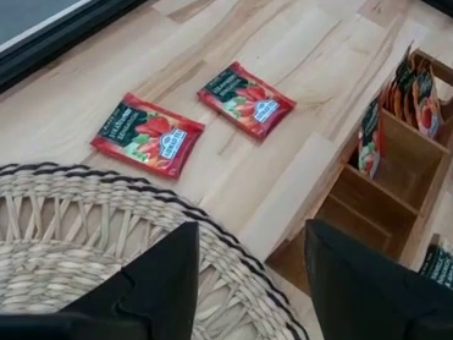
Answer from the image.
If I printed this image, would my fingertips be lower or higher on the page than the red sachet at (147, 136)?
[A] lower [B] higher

A

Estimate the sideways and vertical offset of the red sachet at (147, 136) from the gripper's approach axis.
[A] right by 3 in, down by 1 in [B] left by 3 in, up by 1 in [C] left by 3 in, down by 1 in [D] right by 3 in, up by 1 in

C

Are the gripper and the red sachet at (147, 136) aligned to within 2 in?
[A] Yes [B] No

B

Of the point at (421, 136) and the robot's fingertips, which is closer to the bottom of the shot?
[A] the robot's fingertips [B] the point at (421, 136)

A

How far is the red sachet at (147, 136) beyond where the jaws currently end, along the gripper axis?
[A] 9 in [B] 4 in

A

